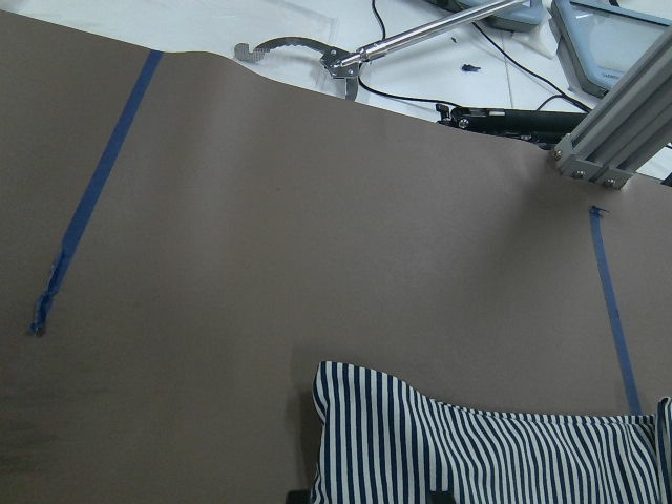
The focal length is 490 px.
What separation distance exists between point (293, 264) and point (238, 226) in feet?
0.155

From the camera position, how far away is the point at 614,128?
402mm

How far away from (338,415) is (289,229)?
0.136 m

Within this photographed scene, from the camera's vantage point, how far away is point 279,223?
1.159 ft

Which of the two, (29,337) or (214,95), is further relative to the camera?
(214,95)

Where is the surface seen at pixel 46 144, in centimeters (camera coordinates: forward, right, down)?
(33.9, -20.2, -7.7)

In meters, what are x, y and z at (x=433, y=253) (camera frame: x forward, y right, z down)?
(0.374, 0.074, -0.001)

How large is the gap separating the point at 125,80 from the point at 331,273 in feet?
0.742

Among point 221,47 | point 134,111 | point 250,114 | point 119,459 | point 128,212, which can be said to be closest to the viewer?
point 119,459

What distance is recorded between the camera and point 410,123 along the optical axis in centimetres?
44.1

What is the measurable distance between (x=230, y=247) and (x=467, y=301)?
175 mm

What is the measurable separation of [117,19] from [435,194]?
0.430 meters

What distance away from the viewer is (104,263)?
0.307 metres

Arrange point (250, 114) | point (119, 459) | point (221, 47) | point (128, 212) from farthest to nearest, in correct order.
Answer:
point (221, 47), point (250, 114), point (128, 212), point (119, 459)

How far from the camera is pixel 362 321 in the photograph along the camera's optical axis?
330 mm

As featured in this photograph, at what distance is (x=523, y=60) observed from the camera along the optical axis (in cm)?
73.0

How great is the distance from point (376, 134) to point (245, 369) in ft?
0.765

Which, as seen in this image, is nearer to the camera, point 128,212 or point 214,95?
point 128,212

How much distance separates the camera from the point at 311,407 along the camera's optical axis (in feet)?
0.963

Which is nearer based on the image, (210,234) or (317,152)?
(210,234)

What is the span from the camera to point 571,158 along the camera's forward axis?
0.437 meters

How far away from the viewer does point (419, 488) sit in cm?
27.3

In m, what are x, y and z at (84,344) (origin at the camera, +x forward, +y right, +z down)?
(0.279, -0.144, 0.052)
